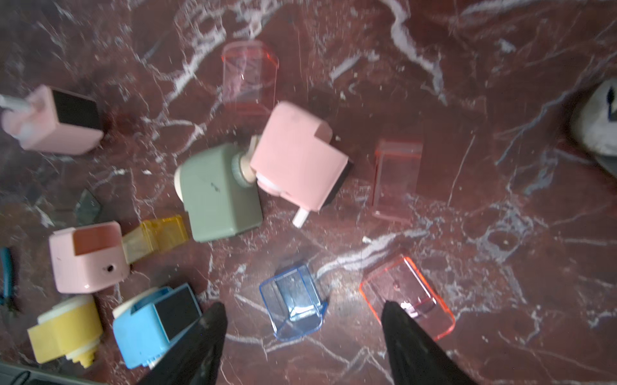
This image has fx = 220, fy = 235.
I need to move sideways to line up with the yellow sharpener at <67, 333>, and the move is 328 millimetres left.
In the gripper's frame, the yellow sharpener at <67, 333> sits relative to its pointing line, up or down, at 213 millimetres down.
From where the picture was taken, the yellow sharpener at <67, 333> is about 300 millimetres away.
